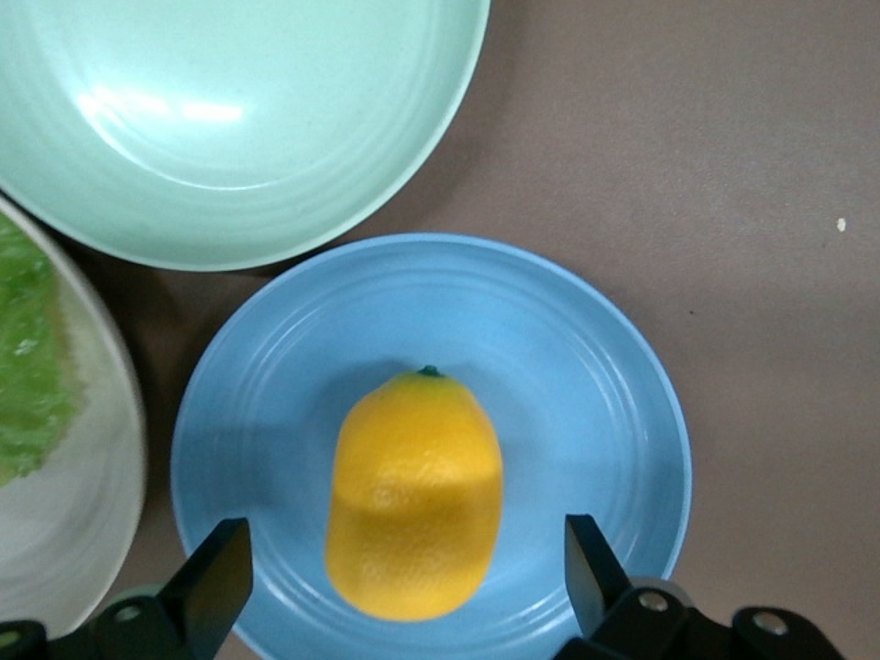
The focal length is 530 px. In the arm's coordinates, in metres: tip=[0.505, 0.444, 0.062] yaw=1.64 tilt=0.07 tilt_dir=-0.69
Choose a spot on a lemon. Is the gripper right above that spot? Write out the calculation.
Lemon: pixel (417, 495)
Going straight down, the gripper lands at: (408, 525)
Offset right in the image: about 0.003 m
Offset up in the image: about 0.010 m
Image right, in the arm's axes = (cos(yaw), sin(yaw)) = (cos(1.64), sin(1.64)) = (-0.069, 0.998)
Image up, in the arm's axes = (-sin(yaw), cos(yaw)) = (-0.998, -0.069)
Move = offset right * image right + offset up * image up = 0.003 * (-0.069, 0.998) + 0.010 * (-0.998, -0.069) = (-0.010, 0.002) m
New position = tip + move = (0.505, 0.444) + (-0.010, 0.002) = (0.495, 0.446) m
Distance to move = sqrt((-0.010)^2 + 0.002^2) = 0.010 m
Lined up (within 0.02 m)? 0.010 < 0.02, so yes
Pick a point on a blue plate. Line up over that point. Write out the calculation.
Blue plate: pixel (572, 388)
Going straight down, the gripper lands at: (408, 525)
Offset right in the image: about 0.060 m
Offset up in the image: about 0.028 m
Image right, in the arm's axes = (cos(yaw), sin(yaw)) = (cos(1.64), sin(1.64)) = (-0.069, 0.998)
Image up, in the arm's axes = (-sin(yaw), cos(yaw)) = (-0.998, -0.069)
Move = offset right * image right + offset up * image up = 0.060 * (-0.069, 0.998) + 0.028 * (-0.998, -0.069) = (-0.032, 0.058) m
New position = tip + move = (0.505, 0.444) + (-0.032, 0.058) = (0.473, 0.502) m
Distance to move = sqrt((-0.032)^2 + 0.058^2) = 0.066 m
Lined up already (within 0.02 m)? 0.066 >= 0.02, so no
